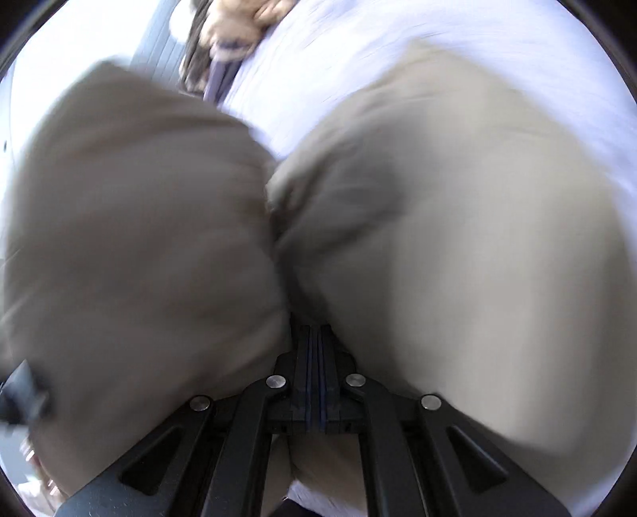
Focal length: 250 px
Estimate depth: the point at (485, 363).
A: 3.1 cm
B: 21.8 cm
C: 11.3 cm
D: 5.9 cm
-> D
Say the depth of the point at (432, 382).
A: 7.3 cm
B: 14.1 cm
-> A
depth of the point at (205, 419)
A: 10.2 cm
B: 18.3 cm
C: 5.7 cm
-> C
What depth does the camera see the point at (265, 382) at?
A: 4.2 cm
B: 7.4 cm
-> B
Which object has the greater depth, the point at (116, 239) or the point at (329, 105)?
A: the point at (329, 105)
B: the point at (116, 239)
-> A
From this vantage point, how far off is the point at (179, 351)?
A: 6.6 cm
B: 10.9 cm
-> A
Report the point-to-point distance between the point at (329, 105) and the point at (116, 239).
A: 105.5 cm
B: 25.0 cm
C: 51.3 cm
-> B
